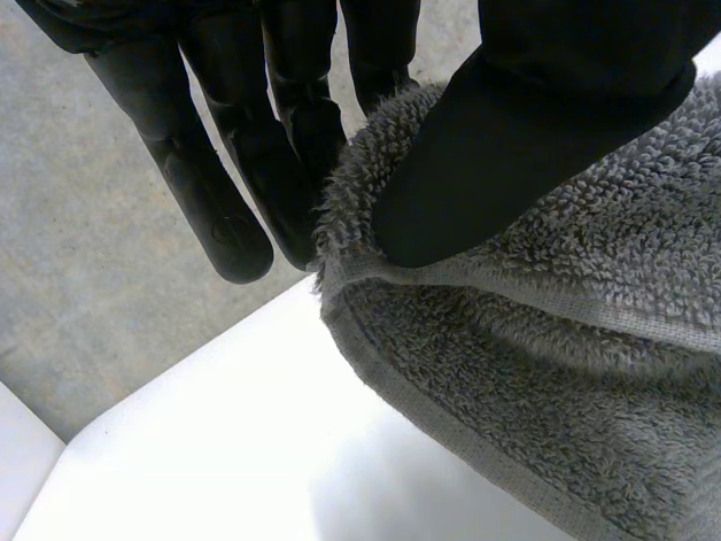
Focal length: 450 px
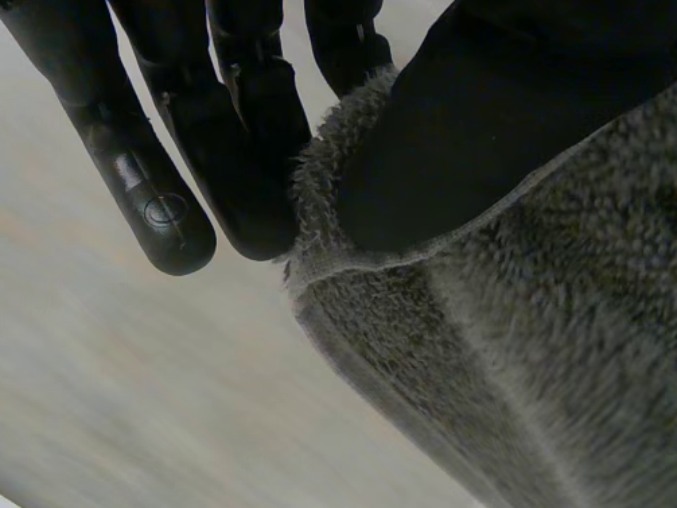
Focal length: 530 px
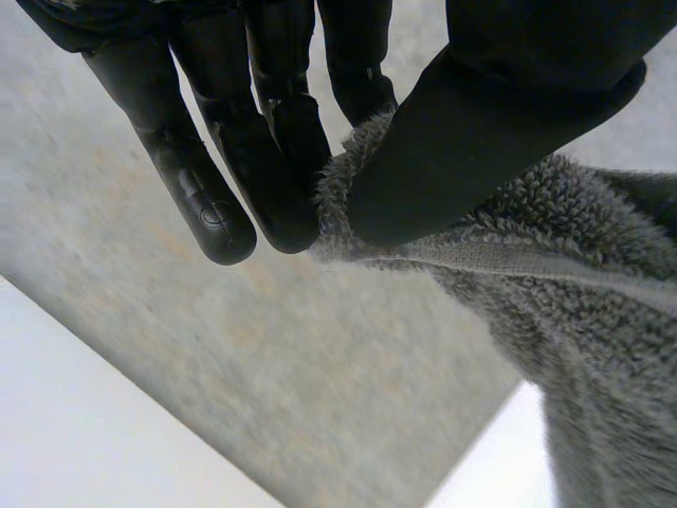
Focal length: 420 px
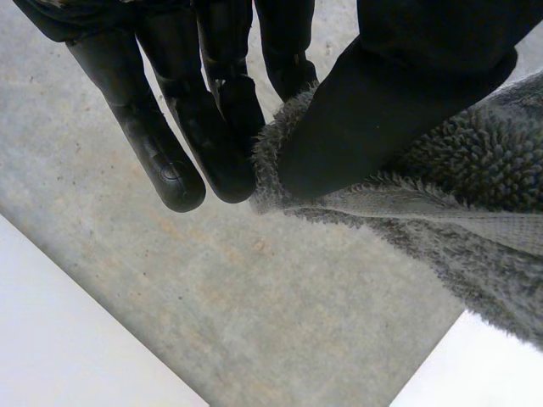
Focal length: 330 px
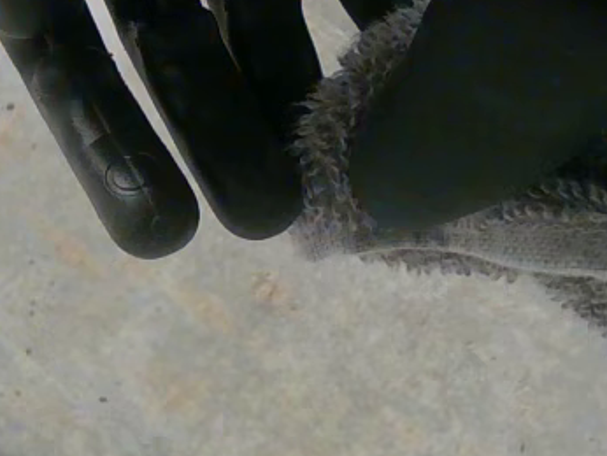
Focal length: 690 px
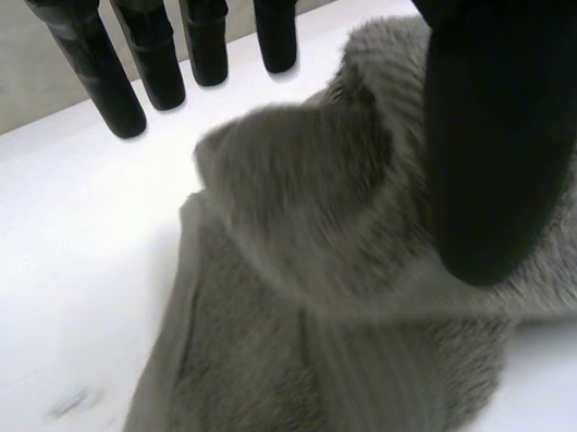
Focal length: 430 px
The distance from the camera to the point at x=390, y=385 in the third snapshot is 68 centimeters.
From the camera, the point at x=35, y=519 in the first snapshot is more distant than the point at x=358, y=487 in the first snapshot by 18 centimeters.
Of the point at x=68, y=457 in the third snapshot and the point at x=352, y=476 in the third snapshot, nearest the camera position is the point at x=68, y=457 in the third snapshot.
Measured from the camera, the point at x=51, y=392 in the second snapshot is 51 centimeters away.
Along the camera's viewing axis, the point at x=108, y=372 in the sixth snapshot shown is 21 centimeters out.
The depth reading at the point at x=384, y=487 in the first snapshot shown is 25 centimeters.
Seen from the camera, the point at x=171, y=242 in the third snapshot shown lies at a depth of 69 centimeters.
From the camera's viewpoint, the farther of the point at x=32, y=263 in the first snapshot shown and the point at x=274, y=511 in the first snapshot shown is the point at x=32, y=263 in the first snapshot shown.
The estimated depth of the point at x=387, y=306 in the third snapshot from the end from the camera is 68 centimeters.
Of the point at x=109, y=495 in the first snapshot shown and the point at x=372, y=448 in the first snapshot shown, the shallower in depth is the point at x=372, y=448 in the first snapshot shown.
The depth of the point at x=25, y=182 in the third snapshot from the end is 74 centimeters.
